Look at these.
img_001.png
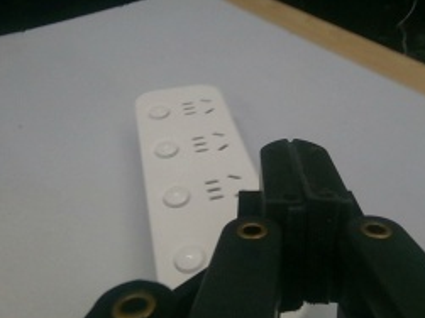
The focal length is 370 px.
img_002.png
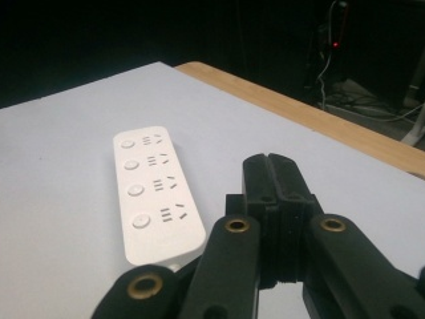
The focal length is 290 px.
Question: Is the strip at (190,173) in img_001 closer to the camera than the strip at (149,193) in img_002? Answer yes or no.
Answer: Yes.

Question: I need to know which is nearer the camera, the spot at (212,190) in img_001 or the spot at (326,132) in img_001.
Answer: The spot at (212,190) in img_001.

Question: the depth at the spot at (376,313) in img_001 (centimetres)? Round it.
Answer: ~6 cm.

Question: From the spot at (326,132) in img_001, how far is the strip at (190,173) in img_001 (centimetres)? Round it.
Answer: ~14 cm.

